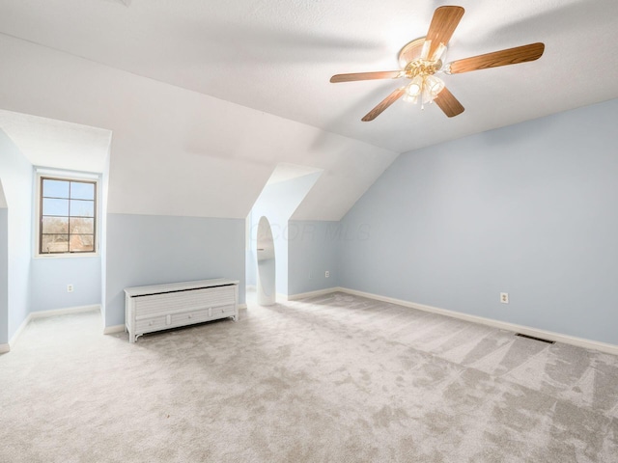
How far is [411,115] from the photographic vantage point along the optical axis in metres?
3.08

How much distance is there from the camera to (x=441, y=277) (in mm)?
4000

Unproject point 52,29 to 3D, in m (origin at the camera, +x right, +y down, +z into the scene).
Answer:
(-1.58, -1.25, 1.75)

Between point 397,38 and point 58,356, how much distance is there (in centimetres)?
392

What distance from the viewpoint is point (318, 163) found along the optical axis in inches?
158

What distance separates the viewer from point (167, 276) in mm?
3672

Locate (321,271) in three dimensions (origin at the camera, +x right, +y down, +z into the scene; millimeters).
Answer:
(224, 745, 5281)

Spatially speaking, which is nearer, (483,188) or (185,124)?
(185,124)

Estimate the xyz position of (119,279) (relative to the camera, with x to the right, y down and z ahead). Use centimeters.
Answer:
(-223, 56, 334)

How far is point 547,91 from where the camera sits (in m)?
2.55

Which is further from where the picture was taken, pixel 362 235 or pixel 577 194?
pixel 362 235

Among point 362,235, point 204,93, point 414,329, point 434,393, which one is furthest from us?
point 362,235

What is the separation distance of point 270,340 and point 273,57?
2.65 metres

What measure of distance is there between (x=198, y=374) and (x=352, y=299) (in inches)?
119

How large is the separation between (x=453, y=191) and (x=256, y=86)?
9.55 feet

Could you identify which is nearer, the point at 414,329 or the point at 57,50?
the point at 57,50

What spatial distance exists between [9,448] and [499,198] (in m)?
4.67

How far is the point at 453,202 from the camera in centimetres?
389

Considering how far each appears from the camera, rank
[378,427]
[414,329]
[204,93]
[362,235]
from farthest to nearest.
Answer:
1. [362,235]
2. [414,329]
3. [204,93]
4. [378,427]

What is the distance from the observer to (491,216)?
352 centimetres

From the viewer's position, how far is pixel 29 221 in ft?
12.1

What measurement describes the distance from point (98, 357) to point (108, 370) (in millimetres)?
377

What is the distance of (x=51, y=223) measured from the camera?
162 inches
